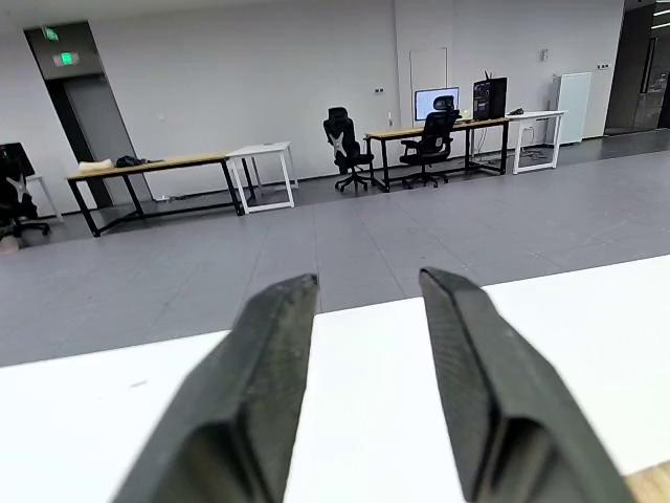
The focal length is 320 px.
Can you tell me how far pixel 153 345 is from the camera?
45.8cm

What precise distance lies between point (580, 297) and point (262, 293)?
494mm

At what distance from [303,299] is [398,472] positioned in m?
0.236

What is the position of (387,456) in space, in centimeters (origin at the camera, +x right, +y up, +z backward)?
(2.8, -15.9, -26.8)

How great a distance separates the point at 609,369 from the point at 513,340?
35.7 cm

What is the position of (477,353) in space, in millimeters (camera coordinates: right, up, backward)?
(24, -16, -61)

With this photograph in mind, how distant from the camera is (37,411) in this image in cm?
36.3

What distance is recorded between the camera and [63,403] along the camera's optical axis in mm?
371

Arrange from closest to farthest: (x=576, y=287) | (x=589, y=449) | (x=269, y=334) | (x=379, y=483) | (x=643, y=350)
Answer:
(x=589, y=449) → (x=269, y=334) → (x=379, y=483) → (x=643, y=350) → (x=576, y=287)

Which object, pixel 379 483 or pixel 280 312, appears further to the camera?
pixel 379 483

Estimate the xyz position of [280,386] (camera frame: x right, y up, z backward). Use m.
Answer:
(-0.016, -0.025, -0.068)

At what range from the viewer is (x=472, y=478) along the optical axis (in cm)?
6.4

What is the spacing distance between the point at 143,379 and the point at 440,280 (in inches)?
17.36

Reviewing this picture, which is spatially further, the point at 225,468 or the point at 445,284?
the point at 445,284

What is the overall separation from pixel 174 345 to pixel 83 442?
0.493 ft

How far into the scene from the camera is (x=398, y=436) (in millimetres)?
284

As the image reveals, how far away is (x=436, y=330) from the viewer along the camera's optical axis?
0.086 metres

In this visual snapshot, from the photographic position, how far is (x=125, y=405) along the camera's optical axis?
360 millimetres

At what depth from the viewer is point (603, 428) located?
0.870 feet

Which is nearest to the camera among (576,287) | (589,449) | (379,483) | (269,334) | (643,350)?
(589,449)

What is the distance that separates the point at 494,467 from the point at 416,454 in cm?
24.3

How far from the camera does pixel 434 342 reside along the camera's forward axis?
0.087 m

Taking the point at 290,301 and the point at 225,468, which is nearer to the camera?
the point at 225,468
